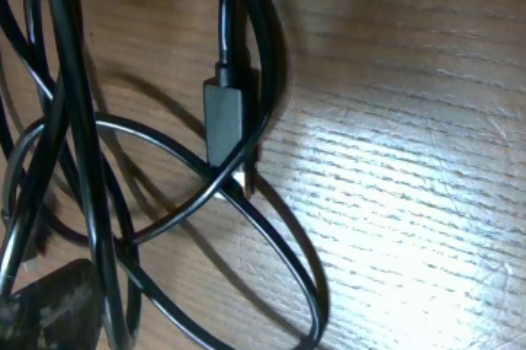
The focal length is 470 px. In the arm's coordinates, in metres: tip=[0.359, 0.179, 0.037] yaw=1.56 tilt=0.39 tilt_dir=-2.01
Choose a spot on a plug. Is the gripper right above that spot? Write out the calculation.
Plug: pixel (228, 99)
Going straight down, the gripper lands at: (381, 214)
Offset right in the image ≈ -0.043 m
Offset up in the image ≈ 0.033 m
Image right, in the arm's axes = (cos(yaw), sin(yaw)) = (cos(1.56), sin(1.56)) = (0.011, 1.000)
Image up, in the arm's axes = (-sin(yaw), cos(yaw)) = (-1.000, 0.011)
Move = offset right × image right + offset up × image up = -0.043 × (0.011, 1.000) + 0.033 × (-1.000, 0.011) = (-0.033, -0.043) m
New position = tip + move = (0.359, 0.179) + (-0.033, -0.043) = (0.326, 0.136) m
Length of the move = √((-0.033)² + (-0.043)²) = 0.054 m
Lined up (within 0.02 m)? 0.054 ≥ 0.02, so no
